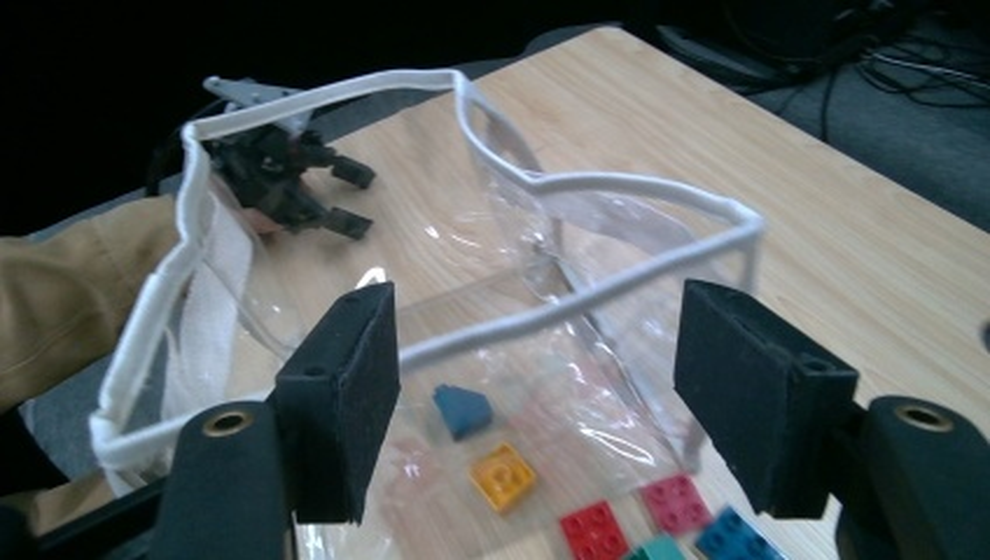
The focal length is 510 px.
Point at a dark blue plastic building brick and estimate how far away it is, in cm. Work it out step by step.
Pixel: (463, 402)
Edges: (454, 387), (475, 430)
Span in the image = sqrt((475 - 454)**2 + (430 - 387)**2) = 48 px
Actual span ~ 3.4 cm
Depth = focal length * actual span / span in the image = 510 * 3.4 / 48 = 36.1 cm
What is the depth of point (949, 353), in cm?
35.6
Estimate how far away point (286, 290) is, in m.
0.45
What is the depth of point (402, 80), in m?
0.30
